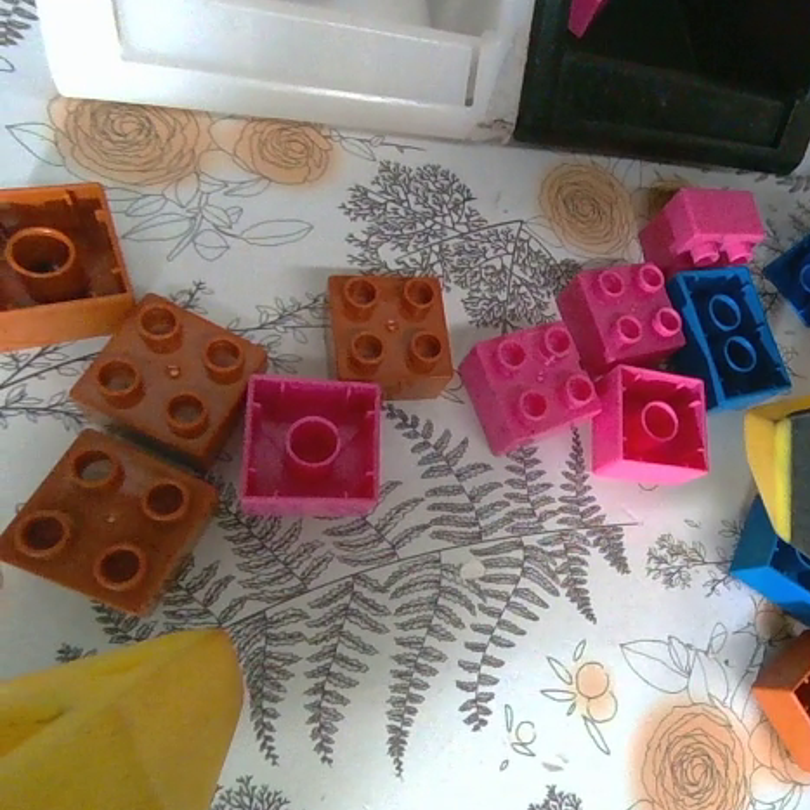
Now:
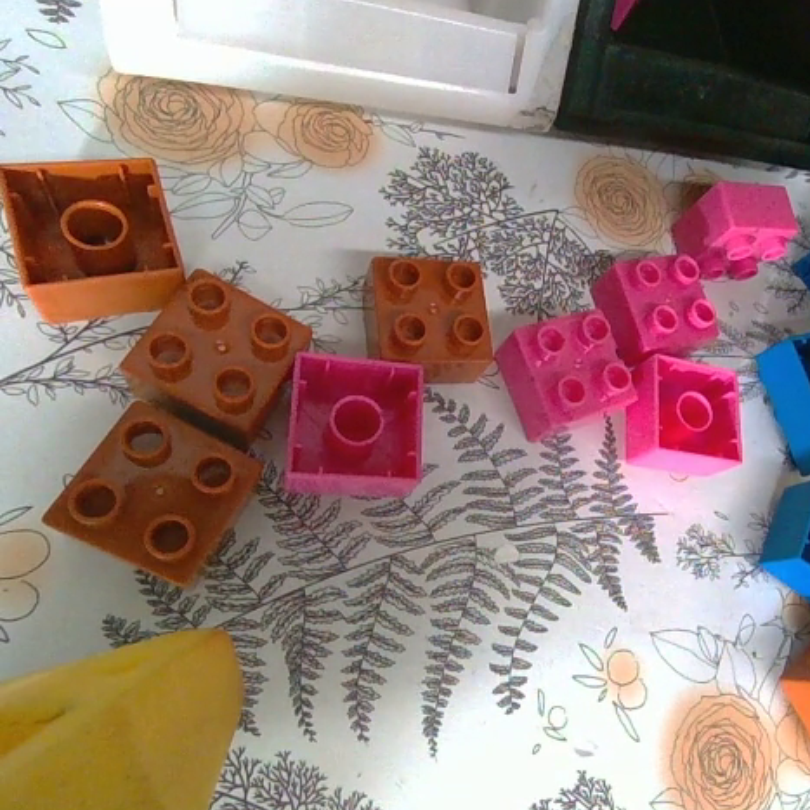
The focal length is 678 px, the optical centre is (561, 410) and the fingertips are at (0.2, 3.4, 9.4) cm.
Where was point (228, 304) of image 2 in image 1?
[179, 328]
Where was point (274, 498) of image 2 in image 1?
[234, 521]
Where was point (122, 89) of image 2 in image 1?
[73, 111]
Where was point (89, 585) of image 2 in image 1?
[40, 616]
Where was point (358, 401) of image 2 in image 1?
[314, 422]
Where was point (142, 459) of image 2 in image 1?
[91, 488]
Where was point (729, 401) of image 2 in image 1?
[695, 410]
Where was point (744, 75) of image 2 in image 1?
[706, 82]
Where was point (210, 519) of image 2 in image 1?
[164, 546]
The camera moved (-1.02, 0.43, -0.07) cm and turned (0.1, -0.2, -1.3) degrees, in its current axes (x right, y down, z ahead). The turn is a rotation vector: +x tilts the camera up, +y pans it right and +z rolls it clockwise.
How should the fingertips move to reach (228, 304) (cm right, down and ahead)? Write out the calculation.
Match in image 1: (179, 328)
Lens distortion: small
Corrected for the turn = (179, 328) rotated by (-0.1, 0.2, 1.3) degrees = (184, 321)
Parallax in x = 184 − 228 = -44 px
Pixels from centre = 184 − 561 = -377 px
Depth = (focal length × move right − pixels from centre × move ahead) / parallax = (678 × (-1.02) − (-377) × (-0.07)) / (-44) = (-691.56 − 26.39) / (-44) = -717.95 / (-44) = 16.3 cm
Right of the camera = (x − centre x) × depth / focal length = (228 − 561) × 16.3 / 678 = -8.0 cm
Down from the camera = (y − centre y) × depth / focal length = (304 − 410) × 16.3 / 678 = -2.5 cm
From the fingertips = (right, down, depth) − fingertips = (-8.0, -2.5, 16.3) − (0.2, 3.4, 9.4) = (-8.2, -5.9, 6.9) cm
Would the fingertips close on that exact spot? no
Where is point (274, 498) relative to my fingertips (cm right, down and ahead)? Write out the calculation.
Match in image 1: (234, 521)
Lens distortion: small
Corrected for the turn = (234, 521) rotated by (-0.1, 0.2, 1.3) degrees = (234, 515)
Parallax in x = 234 − 274 = -40 px
Pixels from centre = 234 − 561 = -327 px
Depth = (focal length × move right − pixels from centre × move ahead) / parallax = (678 × (-1.02) − (-327) × (-0.07)) / (-40) = (-691.56 − 22.89) / (-40) = -714.45 / (-40) = 17.9 cm
Right of the camera = (x − centre x) × depth / focal length = (274 − 561) × 17.9 / 678 = -7.6 cm
Down from the camera = (y − centre y) × depth / focal length = (498 − 410) × 17.9 / 678 = 2.3 cm
From the fingertips = (right, down, depth) − fingertips = (-7.6, 2.3, 17.9) − (0.2, 3.4, 9.4) = (-7.8, -1.1, 8.5) cm
Would the fingertips close on that exact spot? no
